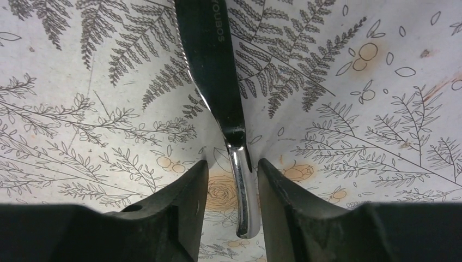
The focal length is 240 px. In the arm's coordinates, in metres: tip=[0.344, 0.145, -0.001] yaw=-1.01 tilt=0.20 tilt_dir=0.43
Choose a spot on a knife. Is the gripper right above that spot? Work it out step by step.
Knife: pixel (202, 24)
Going straight down, the gripper lands at: (232, 162)
Error right in the image: about -0.011 m
Error up in the image: about 0.084 m
Image right, in the arm's axes = (cos(yaw), sin(yaw)) = (cos(-1.01), sin(-1.01)) = (0.532, -0.847)
Image up, in the arm's axes = (-sin(yaw), cos(yaw)) = (0.847, 0.532)
Move = error right * image right + error up * image up = -0.011 * (0.532, -0.847) + 0.084 * (0.847, 0.532) = (0.065, 0.054) m
Target = tip + move = (0.344, 0.145) + (0.065, 0.054) = (0.409, 0.199) m
Length of the move = sqrt(0.065^2 + 0.054^2) = 0.085 m
Lined up (within 0.02 m)? 0.085 >= 0.02, so no
